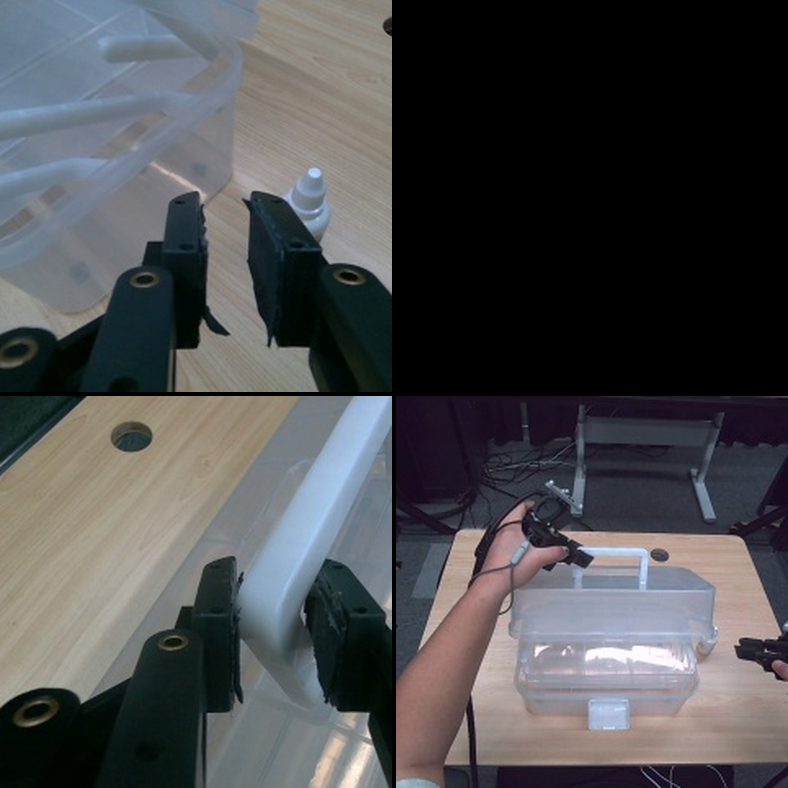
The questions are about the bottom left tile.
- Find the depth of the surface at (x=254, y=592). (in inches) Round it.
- 4 in
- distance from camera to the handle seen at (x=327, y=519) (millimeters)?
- 101 mm
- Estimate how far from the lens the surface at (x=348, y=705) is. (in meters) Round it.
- 0.08 m
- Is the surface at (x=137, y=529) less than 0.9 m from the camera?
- yes
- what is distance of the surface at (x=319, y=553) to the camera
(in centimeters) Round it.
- 10 cm
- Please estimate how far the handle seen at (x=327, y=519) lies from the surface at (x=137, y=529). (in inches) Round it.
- 12 in
